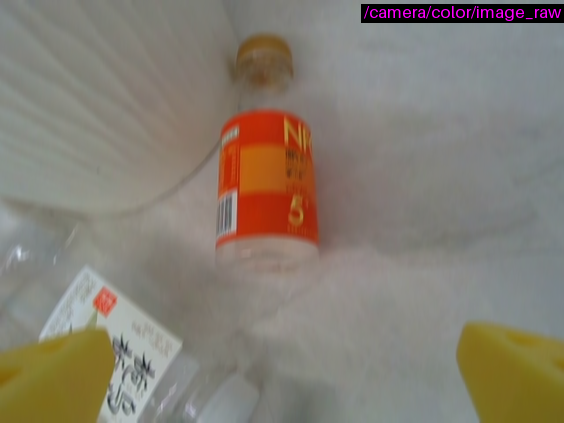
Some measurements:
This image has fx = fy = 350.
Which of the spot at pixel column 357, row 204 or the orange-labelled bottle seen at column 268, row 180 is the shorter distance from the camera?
The orange-labelled bottle seen at column 268, row 180

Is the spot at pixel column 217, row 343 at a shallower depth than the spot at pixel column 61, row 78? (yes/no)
No

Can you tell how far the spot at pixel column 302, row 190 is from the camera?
Approx. 188 mm

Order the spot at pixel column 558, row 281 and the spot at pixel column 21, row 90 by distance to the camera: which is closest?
The spot at pixel column 21, row 90

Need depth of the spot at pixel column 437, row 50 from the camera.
Approx. 243 mm

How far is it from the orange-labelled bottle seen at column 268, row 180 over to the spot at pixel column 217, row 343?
Approx. 110 mm

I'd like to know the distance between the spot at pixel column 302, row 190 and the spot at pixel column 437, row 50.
Approx. 153 mm

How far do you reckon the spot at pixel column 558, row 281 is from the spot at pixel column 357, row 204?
Approx. 117 mm

